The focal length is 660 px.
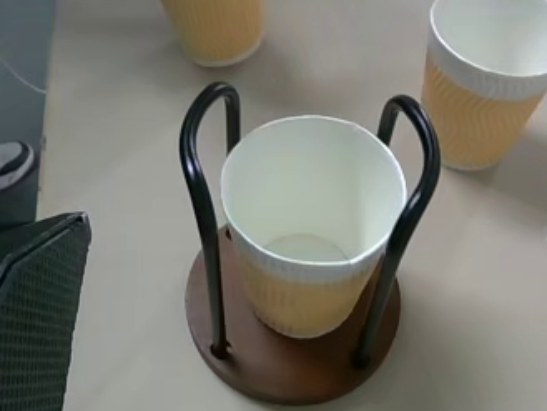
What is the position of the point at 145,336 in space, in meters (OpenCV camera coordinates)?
(-0.062, 0.063, 0.318)

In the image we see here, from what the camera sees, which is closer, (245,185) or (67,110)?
(245,185)

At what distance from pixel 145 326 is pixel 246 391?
5.9 centimetres

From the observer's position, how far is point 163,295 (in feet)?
1.082

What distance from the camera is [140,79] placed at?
0.412 m

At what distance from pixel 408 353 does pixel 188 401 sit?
0.345 ft

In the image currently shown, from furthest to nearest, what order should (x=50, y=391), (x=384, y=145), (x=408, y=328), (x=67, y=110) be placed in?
(x=67, y=110), (x=408, y=328), (x=384, y=145), (x=50, y=391)

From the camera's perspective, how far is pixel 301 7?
453 mm

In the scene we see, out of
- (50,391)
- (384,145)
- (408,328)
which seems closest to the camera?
(50,391)

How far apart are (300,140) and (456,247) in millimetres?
117

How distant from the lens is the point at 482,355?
31.9 cm

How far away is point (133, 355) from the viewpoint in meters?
0.313

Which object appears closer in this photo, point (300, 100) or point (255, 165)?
point (255, 165)

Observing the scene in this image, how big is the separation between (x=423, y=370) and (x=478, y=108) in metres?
0.131

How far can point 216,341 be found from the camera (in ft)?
0.976

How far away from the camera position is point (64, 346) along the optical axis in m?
0.090

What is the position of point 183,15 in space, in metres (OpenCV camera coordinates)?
(-0.054, -0.114, 0.388)

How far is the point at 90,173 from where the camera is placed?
371 millimetres

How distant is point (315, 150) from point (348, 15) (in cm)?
19.2

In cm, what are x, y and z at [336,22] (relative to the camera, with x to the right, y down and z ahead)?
(4.3, -12.5, 44.5)

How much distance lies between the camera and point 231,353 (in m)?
0.307

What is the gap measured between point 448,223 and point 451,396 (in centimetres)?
9.3

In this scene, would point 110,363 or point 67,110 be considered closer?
point 110,363
